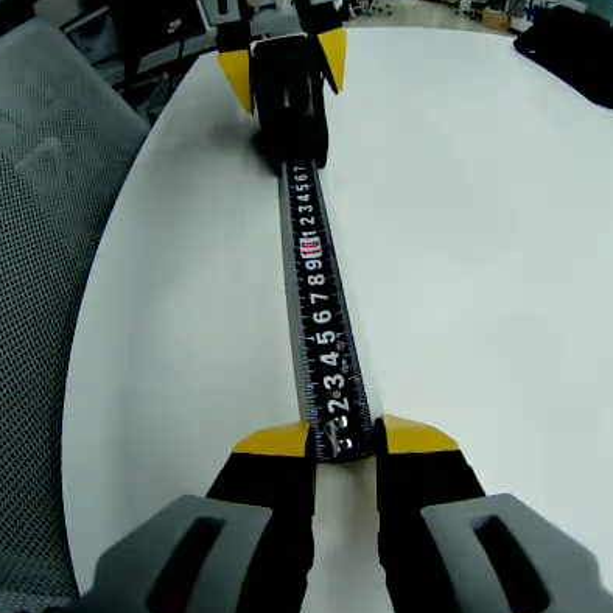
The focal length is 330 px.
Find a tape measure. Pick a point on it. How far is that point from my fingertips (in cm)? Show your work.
Where the fingertips would meet: at (346, 417), depth ≈ 12.5 cm
Tape measure: at (329, 371), depth ≈ 13.2 cm
Ahead = object depth − fingertip depth = 13.2 − 12.5 = 0.7 cm
Right of the fingertips ≈ -0.7 cm
Down from the fingertips ≈ -1.9 cm
Total distance = √(ahead² + right² + down²) = √(0.7² + (-0.7)² + (-1.9)²) = 2.1 cm
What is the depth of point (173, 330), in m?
0.154
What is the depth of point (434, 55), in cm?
37.8
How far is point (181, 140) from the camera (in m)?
0.270
